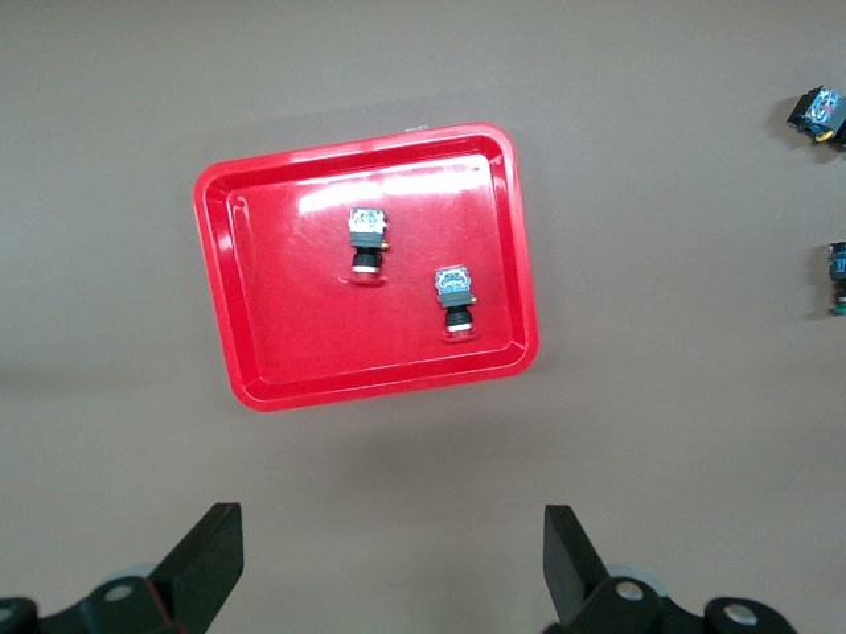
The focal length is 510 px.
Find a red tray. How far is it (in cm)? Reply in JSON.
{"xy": [312, 337], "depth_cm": 56.8}
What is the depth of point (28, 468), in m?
0.588
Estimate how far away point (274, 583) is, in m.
0.609
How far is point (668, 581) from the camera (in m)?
0.611
